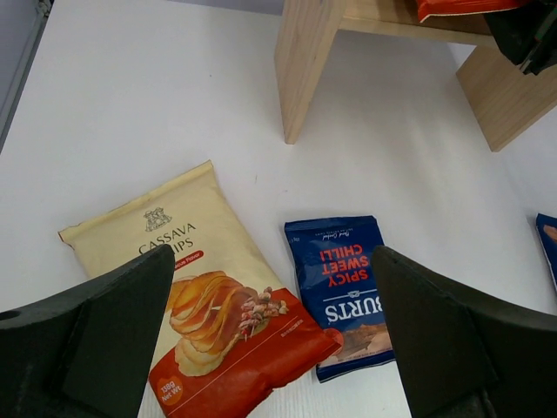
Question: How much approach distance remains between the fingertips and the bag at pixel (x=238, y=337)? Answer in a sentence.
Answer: The axial distance from the jaws to the bag at pixel (x=238, y=337) is 5cm.

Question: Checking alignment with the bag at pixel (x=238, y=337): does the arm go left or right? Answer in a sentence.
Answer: Aligning the TCP with the bag at pixel (x=238, y=337) requires a shift to the left.

